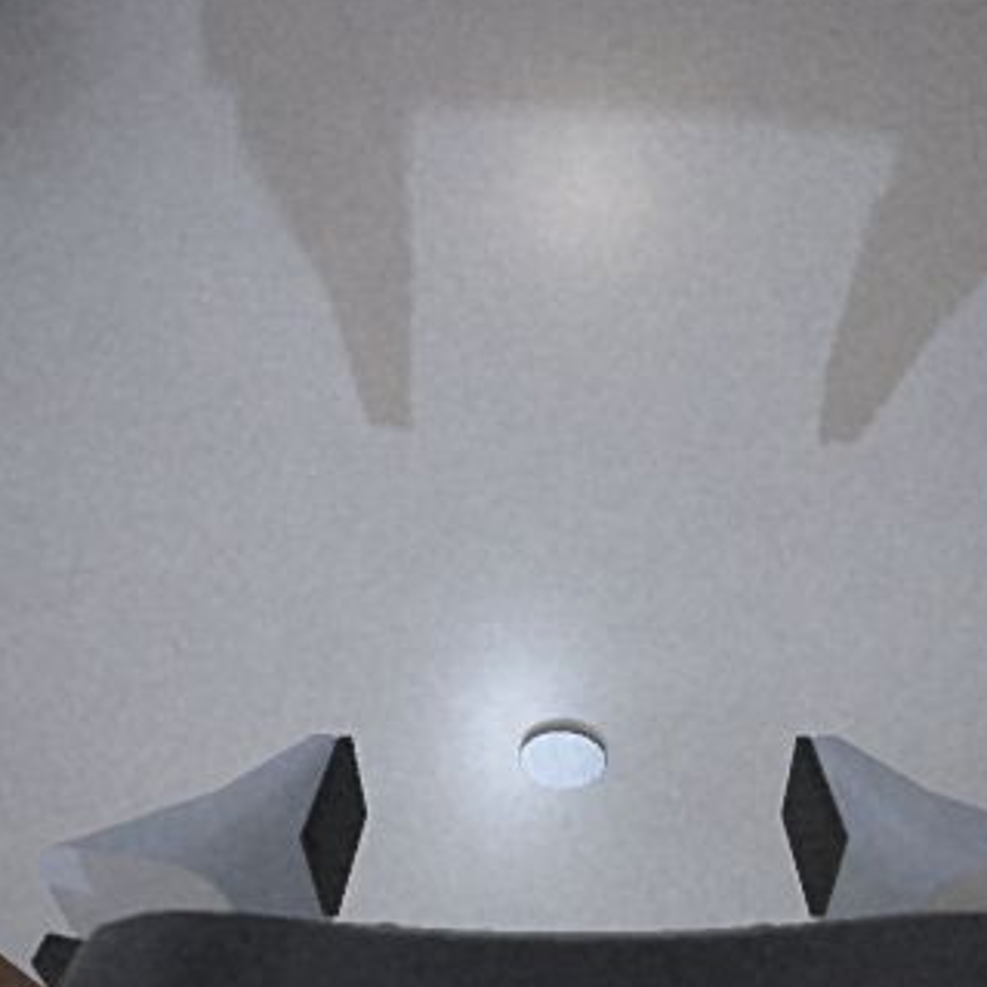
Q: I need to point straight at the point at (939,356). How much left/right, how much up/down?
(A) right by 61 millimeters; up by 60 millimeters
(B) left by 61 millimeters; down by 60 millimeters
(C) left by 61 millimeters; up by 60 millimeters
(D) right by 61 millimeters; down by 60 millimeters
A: A
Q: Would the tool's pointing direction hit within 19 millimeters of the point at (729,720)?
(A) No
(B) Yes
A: A
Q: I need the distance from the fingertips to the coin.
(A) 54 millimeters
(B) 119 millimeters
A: A
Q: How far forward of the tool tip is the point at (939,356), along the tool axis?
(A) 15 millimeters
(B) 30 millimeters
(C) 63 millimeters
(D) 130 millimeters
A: B
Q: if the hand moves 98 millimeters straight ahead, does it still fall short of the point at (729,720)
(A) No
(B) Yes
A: A
